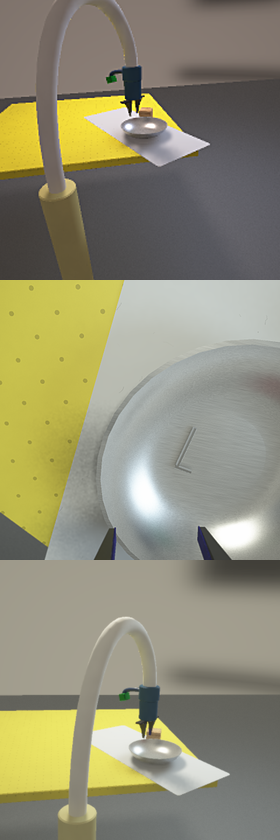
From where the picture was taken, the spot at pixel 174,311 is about 19.0 cm away.
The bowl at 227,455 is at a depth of 21.6 cm.
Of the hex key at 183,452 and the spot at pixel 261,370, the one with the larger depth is the hex key at 183,452.
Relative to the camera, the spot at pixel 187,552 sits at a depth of 21.9 cm.
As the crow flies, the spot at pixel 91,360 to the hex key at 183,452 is 9.9 cm.
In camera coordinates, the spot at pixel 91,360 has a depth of 20.0 cm.
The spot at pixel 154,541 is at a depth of 21.4 cm.
